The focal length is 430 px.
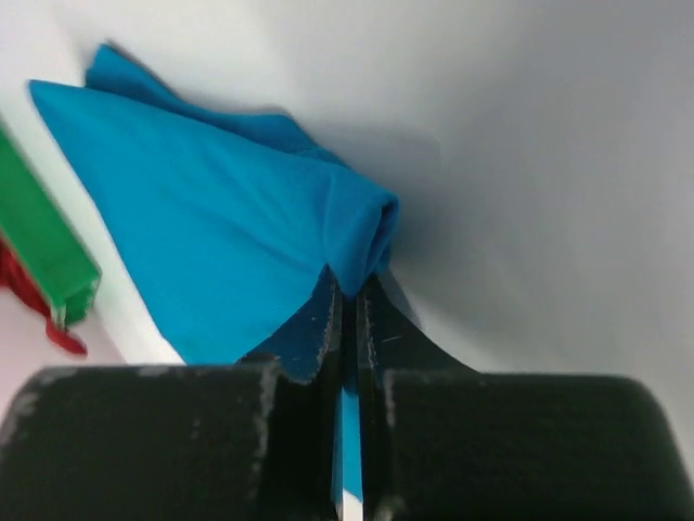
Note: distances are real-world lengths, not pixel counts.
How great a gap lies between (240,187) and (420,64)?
9.0cm

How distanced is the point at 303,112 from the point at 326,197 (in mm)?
28

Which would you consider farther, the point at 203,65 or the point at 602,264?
the point at 203,65

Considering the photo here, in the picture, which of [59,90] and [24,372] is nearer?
[59,90]

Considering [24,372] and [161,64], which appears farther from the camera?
[24,372]

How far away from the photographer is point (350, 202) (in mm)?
128

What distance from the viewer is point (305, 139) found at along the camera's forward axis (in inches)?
5.51

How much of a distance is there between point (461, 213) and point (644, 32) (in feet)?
0.175

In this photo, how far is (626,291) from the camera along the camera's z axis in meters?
0.096

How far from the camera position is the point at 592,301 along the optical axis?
102 mm

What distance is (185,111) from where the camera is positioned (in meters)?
0.178

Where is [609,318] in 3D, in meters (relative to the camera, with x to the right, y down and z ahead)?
(0.062, 0.013, 0.101)

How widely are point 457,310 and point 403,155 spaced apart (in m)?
0.050

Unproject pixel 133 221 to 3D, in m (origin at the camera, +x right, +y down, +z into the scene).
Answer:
(-0.130, -0.025, 0.251)

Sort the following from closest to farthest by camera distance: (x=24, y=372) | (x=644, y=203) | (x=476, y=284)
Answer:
(x=644, y=203) → (x=476, y=284) → (x=24, y=372)

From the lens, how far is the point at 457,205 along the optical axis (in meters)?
0.114

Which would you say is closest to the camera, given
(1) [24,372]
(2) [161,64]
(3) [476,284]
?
(3) [476,284]

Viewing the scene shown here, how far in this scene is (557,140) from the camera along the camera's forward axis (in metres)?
0.091

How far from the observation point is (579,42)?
0.265 ft

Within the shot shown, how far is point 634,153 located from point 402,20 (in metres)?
0.060

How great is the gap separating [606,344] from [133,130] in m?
0.207

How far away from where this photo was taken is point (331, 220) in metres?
0.135

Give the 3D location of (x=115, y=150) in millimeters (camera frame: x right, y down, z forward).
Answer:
(-122, -58, 217)
